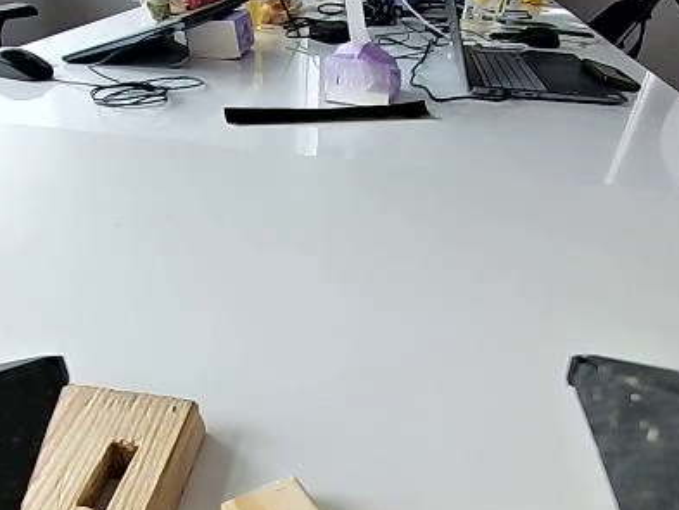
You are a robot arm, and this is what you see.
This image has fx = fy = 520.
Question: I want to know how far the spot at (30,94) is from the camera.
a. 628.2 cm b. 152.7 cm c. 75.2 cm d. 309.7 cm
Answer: c

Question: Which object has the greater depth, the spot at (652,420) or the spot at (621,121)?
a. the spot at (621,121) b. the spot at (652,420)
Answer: a

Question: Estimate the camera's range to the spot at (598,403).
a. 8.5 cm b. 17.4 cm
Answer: a

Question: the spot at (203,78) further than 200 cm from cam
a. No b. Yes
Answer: a

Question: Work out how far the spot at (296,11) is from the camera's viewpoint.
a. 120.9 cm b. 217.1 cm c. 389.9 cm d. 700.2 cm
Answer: a

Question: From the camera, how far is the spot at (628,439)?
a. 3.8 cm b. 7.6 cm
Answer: b

